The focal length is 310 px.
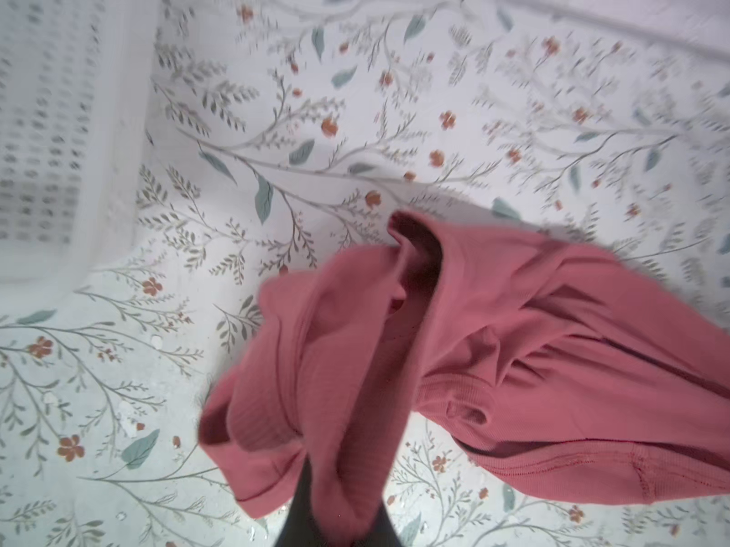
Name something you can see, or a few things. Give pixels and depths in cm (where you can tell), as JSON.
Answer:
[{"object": "cloth", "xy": [543, 354], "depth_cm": 27.3}, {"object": "white perforated basket", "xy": [116, 141]}]

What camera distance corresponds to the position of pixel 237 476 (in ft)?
0.713

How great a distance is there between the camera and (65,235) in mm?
226

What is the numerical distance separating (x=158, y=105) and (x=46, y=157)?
0.095m

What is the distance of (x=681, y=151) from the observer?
34.2 centimetres

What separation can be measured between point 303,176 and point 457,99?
16.7 centimetres

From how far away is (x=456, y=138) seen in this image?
298 millimetres

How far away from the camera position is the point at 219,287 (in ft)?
0.809

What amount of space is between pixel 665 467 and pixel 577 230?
0.657ft

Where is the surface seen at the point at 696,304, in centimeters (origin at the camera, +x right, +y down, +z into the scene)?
(32.1, 2.8, 32.5)

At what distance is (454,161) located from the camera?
0.969ft

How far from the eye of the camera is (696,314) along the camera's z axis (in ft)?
0.979

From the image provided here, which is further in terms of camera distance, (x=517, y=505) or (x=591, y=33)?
(x=591, y=33)

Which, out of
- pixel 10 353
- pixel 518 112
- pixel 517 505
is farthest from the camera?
pixel 518 112

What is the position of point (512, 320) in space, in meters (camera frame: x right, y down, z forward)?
(0.124, 0.038, 0.271)

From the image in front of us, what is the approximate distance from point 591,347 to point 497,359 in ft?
0.291

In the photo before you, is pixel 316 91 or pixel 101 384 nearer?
pixel 101 384

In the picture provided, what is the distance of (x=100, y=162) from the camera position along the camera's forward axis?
0.490ft
